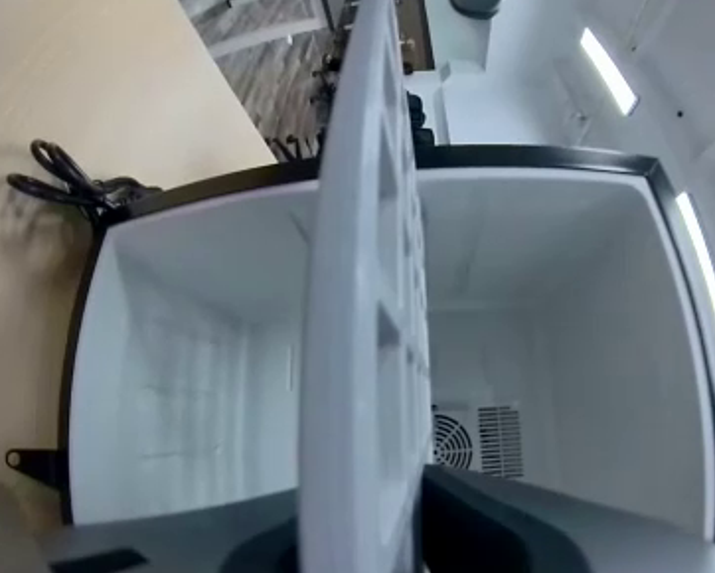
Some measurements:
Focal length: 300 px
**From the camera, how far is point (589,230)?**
17.6 centimeters

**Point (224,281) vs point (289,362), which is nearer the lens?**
point (224,281)

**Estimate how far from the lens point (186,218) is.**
20.9 centimeters

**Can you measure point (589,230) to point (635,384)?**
11.6 centimeters

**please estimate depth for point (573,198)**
15.9 centimeters

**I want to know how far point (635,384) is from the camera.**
13.6 centimeters

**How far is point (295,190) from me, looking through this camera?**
18.7 centimeters

